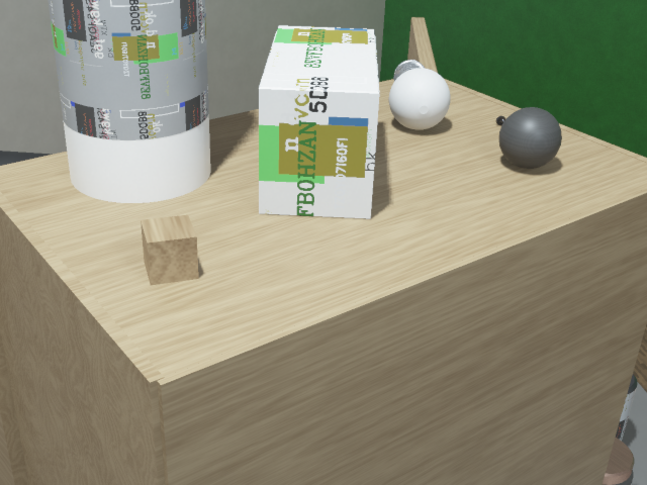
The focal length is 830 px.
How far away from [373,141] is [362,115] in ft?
0.054

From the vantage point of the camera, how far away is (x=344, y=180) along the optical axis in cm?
47.0

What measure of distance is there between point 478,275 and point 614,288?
0.149 m

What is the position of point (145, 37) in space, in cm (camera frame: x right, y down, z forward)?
(-9.6, -11.0, 44.4)

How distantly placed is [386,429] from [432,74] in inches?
10.15

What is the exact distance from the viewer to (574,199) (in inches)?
20.26

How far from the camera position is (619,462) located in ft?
2.758

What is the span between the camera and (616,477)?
827 millimetres

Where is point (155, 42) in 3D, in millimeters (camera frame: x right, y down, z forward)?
(-91, -108, 448)

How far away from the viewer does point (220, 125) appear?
60.1 cm

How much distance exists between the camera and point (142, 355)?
0.362m

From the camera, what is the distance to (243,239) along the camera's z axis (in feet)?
1.495

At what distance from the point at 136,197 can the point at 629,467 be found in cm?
59.6

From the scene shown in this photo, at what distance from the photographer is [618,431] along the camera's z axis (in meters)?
0.978

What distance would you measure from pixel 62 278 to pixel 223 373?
10.7 cm

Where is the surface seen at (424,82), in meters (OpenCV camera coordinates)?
(0.070, -0.111, 0.579)

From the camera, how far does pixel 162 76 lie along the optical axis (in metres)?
0.458
